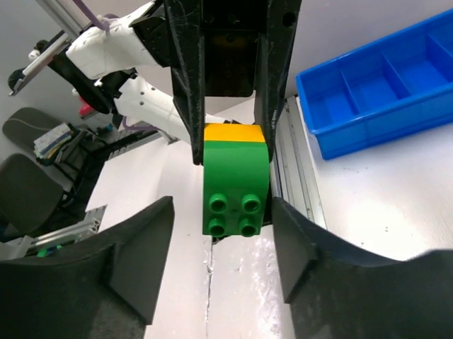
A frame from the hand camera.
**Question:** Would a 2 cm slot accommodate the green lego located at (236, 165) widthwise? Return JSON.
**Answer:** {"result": false}

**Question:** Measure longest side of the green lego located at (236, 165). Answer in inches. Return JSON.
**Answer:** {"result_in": 2.0}

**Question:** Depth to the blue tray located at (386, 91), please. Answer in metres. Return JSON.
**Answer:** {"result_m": 0.556}

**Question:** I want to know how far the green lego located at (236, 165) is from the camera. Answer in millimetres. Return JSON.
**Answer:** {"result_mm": 133}

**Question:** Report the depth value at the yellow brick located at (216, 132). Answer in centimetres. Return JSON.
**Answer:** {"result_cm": 14.7}

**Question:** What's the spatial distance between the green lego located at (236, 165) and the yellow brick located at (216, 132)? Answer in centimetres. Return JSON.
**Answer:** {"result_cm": 2.5}

